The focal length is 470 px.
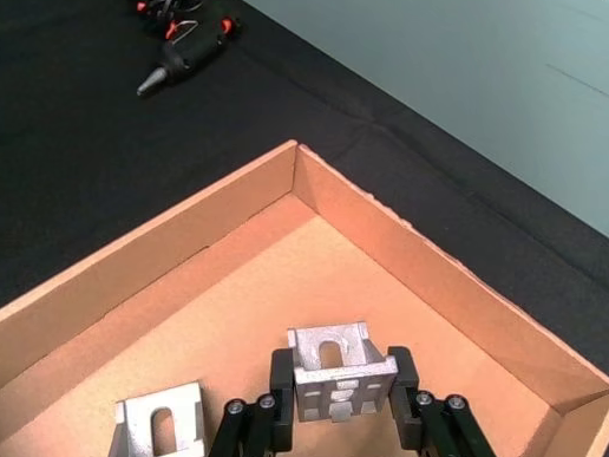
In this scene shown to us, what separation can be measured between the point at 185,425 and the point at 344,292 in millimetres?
103

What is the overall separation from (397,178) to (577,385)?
0.158 m

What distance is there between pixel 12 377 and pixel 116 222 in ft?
0.308

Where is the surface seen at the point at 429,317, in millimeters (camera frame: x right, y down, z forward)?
(67, 47, 250)

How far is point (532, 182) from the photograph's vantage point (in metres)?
0.623

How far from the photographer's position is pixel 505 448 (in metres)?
0.215

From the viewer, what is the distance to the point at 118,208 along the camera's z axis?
10.71 inches

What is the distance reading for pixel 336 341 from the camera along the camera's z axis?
17.4 cm

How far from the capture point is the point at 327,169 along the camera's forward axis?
256 millimetres

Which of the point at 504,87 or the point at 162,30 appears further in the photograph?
the point at 504,87

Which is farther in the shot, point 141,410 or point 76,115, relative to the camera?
point 76,115

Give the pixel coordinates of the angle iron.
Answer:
[336, 369]

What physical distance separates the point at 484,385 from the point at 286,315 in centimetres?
10.4

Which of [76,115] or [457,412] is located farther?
[76,115]

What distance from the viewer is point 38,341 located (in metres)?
0.204

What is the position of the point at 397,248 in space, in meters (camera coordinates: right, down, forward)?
(0.050, 0.010, 0.249)

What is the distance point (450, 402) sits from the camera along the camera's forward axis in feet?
0.465

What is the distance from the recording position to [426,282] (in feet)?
0.808
